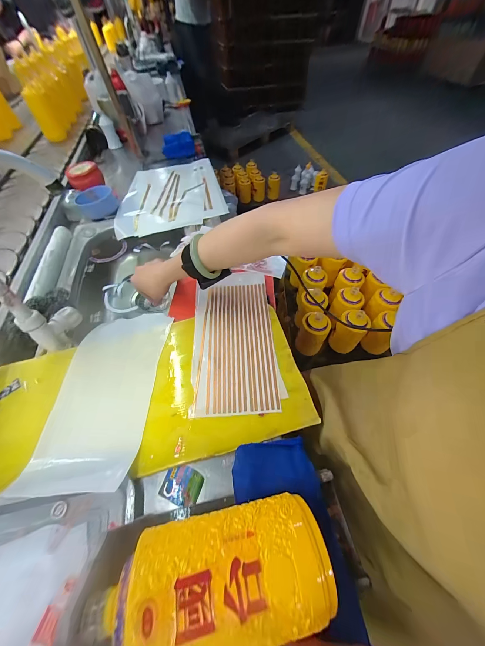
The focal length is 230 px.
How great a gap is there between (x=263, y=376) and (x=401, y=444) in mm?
205

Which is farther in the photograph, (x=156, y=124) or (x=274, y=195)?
(x=274, y=195)

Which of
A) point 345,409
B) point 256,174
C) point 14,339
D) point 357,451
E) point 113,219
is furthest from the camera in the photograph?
point 256,174

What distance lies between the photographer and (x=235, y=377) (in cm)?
38.3

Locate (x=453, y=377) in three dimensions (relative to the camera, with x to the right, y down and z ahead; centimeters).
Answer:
(16.5, 4.2, 17.7)

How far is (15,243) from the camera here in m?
0.60

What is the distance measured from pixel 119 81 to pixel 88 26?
37.3 centimetres

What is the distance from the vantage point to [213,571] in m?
0.17

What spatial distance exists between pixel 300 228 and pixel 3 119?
5.305 feet

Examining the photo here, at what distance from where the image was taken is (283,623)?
161 mm

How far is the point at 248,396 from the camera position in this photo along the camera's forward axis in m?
0.36

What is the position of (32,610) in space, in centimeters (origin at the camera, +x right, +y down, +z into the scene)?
(-23.1, 31.6, 25.0)

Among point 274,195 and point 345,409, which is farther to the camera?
point 274,195

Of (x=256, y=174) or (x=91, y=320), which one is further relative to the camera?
(x=256, y=174)

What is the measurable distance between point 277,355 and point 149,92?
1370 millimetres

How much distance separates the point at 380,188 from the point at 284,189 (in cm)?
197.5

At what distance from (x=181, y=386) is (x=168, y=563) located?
0.728 feet

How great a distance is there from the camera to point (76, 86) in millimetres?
1267

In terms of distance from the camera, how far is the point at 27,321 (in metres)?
0.37

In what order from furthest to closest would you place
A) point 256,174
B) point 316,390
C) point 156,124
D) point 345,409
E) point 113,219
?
point 256,174
point 156,124
point 113,219
point 316,390
point 345,409

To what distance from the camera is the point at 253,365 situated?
0.40 m

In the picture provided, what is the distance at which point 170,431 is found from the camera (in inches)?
13.50

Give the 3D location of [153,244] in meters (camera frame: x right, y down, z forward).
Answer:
(-0.267, -0.236, 0.685)
